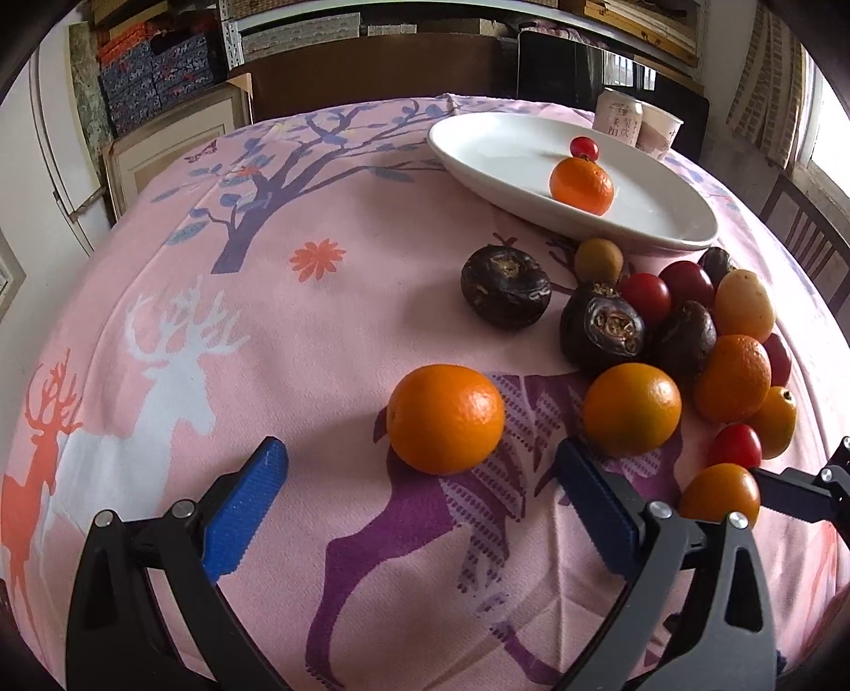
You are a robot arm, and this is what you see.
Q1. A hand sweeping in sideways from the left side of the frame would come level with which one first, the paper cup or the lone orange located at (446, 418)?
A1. The lone orange

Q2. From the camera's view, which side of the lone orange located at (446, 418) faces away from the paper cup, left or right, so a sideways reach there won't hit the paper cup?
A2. Left

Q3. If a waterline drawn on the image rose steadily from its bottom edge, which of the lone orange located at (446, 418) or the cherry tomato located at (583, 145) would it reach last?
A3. The cherry tomato

